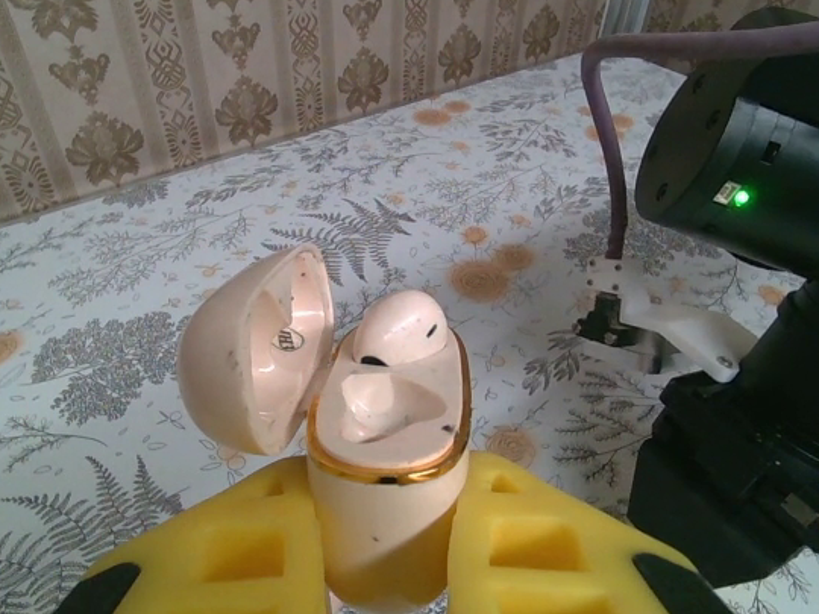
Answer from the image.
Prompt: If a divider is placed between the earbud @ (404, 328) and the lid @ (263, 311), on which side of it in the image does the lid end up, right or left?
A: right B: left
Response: B

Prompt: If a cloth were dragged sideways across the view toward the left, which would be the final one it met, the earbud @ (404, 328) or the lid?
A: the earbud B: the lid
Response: B

